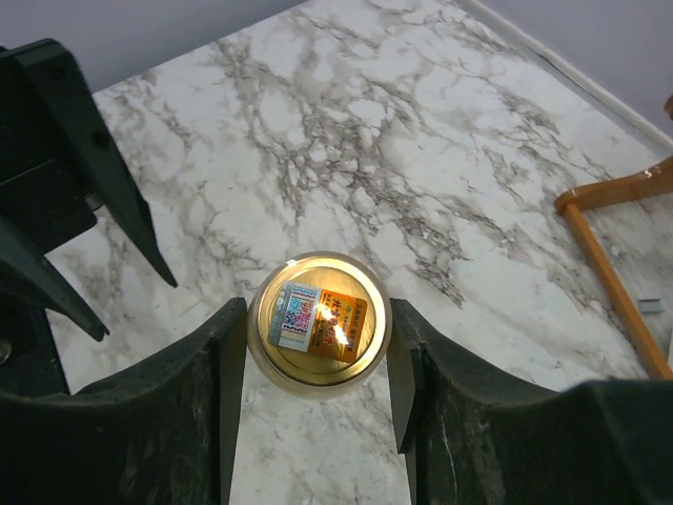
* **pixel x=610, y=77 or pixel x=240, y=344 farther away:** Pixel x=610, y=77.
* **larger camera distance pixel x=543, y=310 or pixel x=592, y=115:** Pixel x=592, y=115.
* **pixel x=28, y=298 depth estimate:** 215 mm.
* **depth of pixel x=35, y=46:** 185 mm.
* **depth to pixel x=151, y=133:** 557 mm.
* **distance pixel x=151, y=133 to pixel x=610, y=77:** 620 mm.
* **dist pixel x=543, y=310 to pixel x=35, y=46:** 442 mm.
